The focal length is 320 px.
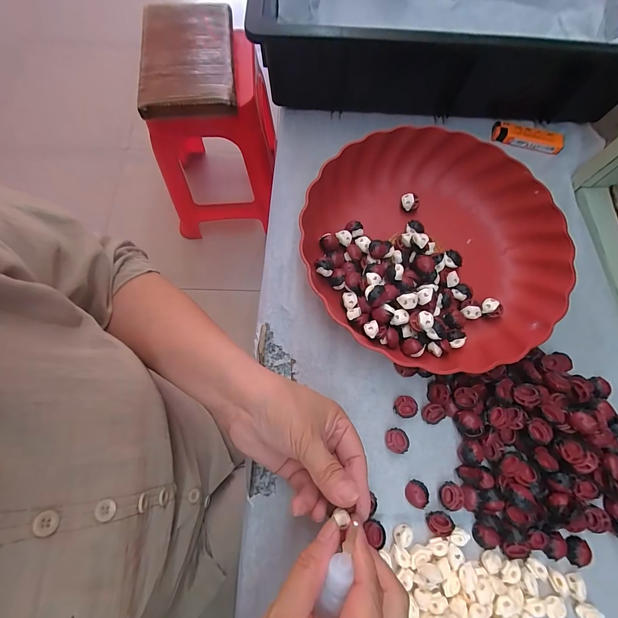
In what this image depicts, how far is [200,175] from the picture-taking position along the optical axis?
58.25 inches

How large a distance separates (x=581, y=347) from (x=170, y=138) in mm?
999

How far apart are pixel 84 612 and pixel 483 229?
0.445m

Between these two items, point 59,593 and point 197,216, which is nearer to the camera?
point 59,593

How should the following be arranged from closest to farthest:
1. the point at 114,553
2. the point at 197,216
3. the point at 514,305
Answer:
1. the point at 114,553
2. the point at 514,305
3. the point at 197,216

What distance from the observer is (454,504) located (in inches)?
10.09

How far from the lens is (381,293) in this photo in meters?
0.274

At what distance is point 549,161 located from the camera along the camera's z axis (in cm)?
38.5

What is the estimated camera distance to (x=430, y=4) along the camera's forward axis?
1.568 ft

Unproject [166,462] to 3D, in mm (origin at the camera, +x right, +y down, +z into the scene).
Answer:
(-118, 128, 263)

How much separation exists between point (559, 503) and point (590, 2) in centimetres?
58.1

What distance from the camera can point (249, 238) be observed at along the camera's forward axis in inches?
45.83

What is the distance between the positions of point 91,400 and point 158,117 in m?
0.786

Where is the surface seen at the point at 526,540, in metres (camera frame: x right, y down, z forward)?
(0.173, 0.184, 0.252)

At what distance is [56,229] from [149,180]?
1.456 m

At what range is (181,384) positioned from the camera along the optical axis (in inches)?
10.70

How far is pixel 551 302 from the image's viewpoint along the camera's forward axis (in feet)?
0.925

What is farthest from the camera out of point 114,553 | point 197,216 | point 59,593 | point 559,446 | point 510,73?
point 197,216

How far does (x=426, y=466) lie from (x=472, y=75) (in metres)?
0.401

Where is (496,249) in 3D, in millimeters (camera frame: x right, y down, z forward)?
(202, -64, 342)

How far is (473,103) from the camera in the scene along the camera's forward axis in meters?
0.385

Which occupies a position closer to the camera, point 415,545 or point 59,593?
point 59,593

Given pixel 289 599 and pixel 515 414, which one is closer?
pixel 289 599
